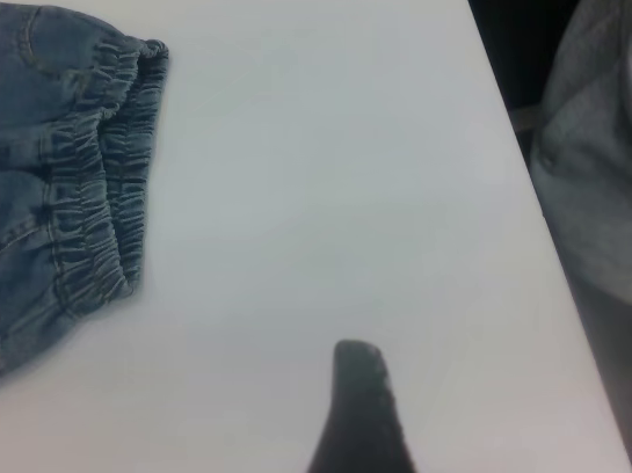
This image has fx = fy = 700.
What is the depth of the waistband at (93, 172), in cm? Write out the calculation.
Real size ≈ 6.9 cm
Opposite edges: (51, 167), (147, 180)
Apparent size = √((147 − 51)² + (180 − 167)²) = 97 px
Distance from the camera = focal length × real size ÷ apparent size = 700 × 6.9 ÷ 97 = 49.8 cm
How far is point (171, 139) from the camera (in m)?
0.52
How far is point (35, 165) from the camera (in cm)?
50.6
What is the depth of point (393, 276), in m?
0.44
